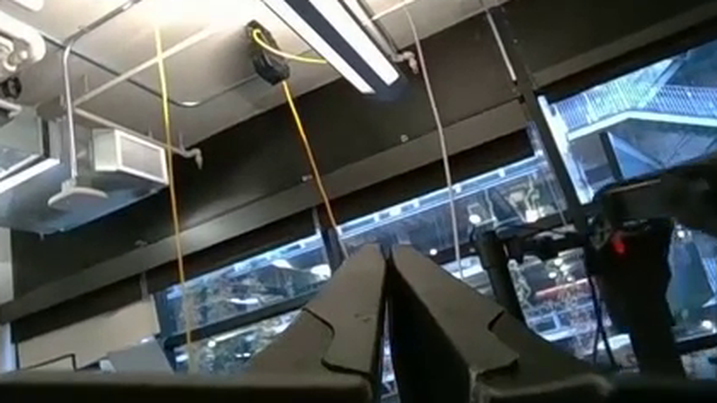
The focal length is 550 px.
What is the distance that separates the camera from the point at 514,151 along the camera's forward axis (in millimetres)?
3047

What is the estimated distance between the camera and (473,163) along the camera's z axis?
310.2cm

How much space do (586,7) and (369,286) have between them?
3.182 m

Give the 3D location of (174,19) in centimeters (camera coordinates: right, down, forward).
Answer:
(-88.8, -87.9, 257.8)

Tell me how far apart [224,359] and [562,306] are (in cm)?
200.0

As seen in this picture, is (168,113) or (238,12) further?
(168,113)

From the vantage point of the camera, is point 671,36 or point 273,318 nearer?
point 671,36

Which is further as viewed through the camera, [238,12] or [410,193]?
[410,193]

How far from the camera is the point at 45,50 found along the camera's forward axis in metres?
2.379

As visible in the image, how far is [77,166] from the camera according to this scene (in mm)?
3103

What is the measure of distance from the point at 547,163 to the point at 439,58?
0.809 metres

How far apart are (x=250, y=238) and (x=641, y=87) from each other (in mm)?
2376

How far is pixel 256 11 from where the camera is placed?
2.651 m

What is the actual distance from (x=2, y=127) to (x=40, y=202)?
76.0cm

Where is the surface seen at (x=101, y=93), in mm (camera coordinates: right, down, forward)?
(-1429, -602, 2956)

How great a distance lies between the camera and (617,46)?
9.173 ft

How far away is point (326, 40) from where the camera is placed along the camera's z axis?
201.0 centimetres

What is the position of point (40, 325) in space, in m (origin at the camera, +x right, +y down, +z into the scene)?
(-2.272, 0.884, 3.829)

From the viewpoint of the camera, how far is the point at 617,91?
9.726 feet

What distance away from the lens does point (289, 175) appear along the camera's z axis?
3313 mm

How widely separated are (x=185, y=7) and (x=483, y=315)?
2.747 metres
